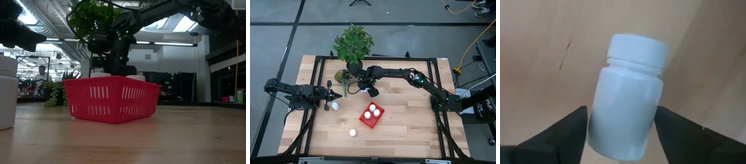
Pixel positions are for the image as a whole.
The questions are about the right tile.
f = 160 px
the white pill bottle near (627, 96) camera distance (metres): 0.09
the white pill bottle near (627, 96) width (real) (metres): 0.04
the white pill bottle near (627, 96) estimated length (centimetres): 7
